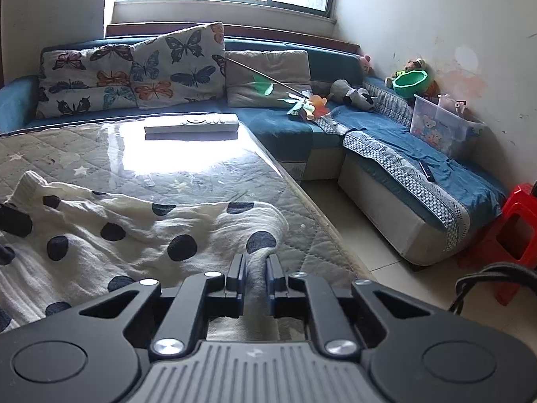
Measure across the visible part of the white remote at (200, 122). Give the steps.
True size ≈ 15.2 cm
Opposite edges: (144, 124), (238, 122)
Apparent size = √((238 − 144)² + (124 − 122)²) = 94 px
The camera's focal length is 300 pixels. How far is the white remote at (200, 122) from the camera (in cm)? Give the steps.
Depth = focal length × true size ÷ apparent size = 300 × 15.2 ÷ 94 = 48.5 cm
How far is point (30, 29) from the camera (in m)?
1.26
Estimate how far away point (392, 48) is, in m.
1.91
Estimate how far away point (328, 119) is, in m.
1.56
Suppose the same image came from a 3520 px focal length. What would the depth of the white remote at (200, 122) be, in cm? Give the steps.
Depth = focal length × true size ÷ apparent size = 3520 × 15.2 ÷ 94 = 569.2 cm
